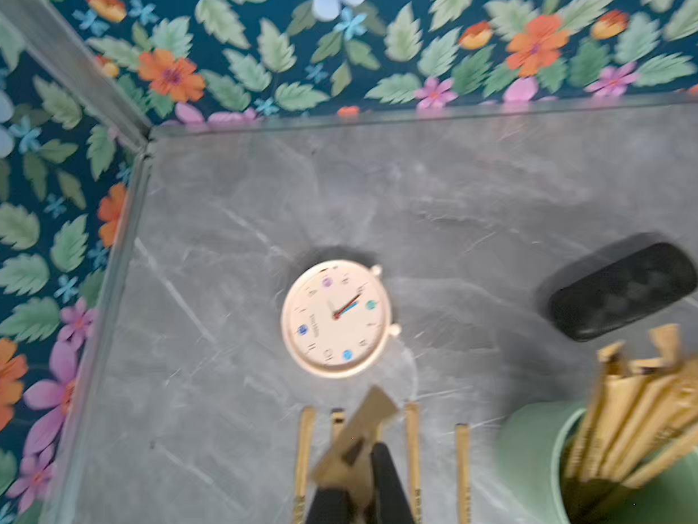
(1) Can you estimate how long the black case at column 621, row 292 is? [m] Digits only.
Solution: 0.165
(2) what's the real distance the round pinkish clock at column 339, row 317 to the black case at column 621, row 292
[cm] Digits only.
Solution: 30.7
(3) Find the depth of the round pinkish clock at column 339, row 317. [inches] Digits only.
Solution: 17.1
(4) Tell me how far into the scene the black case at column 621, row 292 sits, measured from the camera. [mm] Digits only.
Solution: 405
